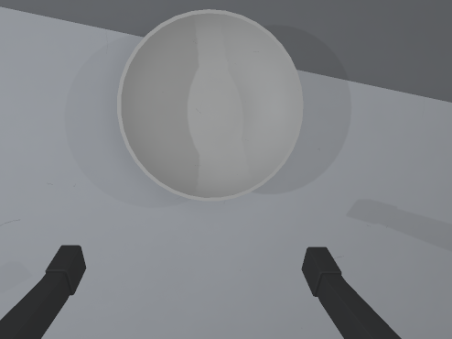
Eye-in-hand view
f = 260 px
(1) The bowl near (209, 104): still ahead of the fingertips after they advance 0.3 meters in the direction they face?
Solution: no
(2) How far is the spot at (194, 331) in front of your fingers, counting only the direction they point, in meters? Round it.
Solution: 0.07 meters
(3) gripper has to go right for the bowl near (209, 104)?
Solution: yes
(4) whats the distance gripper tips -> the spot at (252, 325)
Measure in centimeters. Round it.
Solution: 22 centimeters
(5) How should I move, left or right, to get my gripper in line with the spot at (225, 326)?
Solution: right
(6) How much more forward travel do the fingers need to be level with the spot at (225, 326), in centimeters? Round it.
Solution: 8 centimeters
